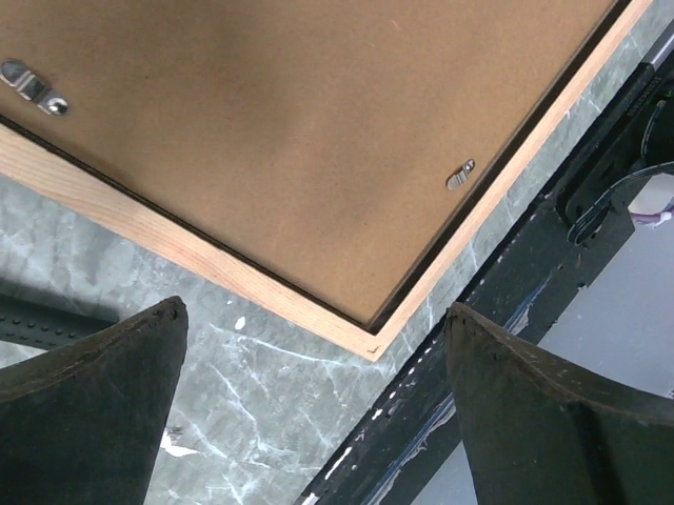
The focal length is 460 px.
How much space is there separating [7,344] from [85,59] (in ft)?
0.411

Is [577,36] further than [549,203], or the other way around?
[549,203]

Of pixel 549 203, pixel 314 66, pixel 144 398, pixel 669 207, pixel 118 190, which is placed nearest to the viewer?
pixel 144 398

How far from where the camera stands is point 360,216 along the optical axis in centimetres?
24.1

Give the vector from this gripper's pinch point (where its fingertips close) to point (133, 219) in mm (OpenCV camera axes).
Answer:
(-73, -32, 29)

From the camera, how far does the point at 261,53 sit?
184mm

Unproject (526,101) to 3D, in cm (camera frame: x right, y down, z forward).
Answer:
(11.0, -8.8, 26.3)

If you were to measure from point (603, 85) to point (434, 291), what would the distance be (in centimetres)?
18.1

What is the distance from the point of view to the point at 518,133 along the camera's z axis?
0.272 m

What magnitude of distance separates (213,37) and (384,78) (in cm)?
8.1

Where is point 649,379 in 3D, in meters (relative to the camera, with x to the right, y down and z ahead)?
(0.393, 0.160, 0.567)

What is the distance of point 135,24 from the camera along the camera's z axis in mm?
160

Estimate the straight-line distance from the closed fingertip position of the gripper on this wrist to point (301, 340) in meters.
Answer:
0.128

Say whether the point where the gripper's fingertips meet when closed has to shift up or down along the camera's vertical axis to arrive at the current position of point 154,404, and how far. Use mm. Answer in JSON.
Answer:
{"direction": "down", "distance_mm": 22}

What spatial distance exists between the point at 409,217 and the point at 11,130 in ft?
0.607

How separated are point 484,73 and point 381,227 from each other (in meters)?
0.098

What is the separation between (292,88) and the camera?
19.6cm

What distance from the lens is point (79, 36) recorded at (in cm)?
15.4

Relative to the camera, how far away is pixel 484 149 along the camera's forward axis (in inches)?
10.38

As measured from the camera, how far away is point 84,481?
0.087 m

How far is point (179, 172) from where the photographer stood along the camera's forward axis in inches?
7.41

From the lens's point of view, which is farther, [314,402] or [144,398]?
[314,402]

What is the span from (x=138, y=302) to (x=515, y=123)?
0.228 metres

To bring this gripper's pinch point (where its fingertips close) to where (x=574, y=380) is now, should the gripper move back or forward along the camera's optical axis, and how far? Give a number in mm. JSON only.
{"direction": "back", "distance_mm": 65}

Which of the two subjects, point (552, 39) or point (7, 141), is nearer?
point (7, 141)

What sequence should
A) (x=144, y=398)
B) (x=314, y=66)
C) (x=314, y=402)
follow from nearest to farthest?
(x=144, y=398) < (x=314, y=66) < (x=314, y=402)

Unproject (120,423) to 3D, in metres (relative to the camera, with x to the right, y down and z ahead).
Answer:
(-0.049, 0.039, 0.102)
